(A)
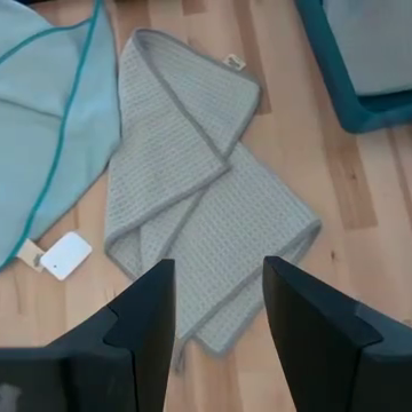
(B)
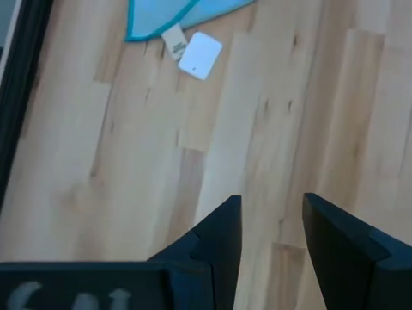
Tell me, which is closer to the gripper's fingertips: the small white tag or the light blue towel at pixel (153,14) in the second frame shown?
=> small white tag
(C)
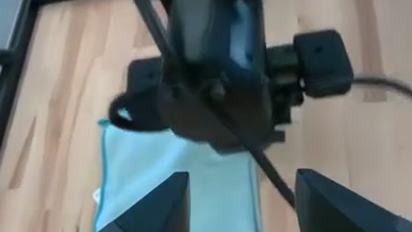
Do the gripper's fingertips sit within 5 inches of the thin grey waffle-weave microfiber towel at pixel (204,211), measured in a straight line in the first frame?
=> no
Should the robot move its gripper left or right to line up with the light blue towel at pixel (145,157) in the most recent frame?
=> left
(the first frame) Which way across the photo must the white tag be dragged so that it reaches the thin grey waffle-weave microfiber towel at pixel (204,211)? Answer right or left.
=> right
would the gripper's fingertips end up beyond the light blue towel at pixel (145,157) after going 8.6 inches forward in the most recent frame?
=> no
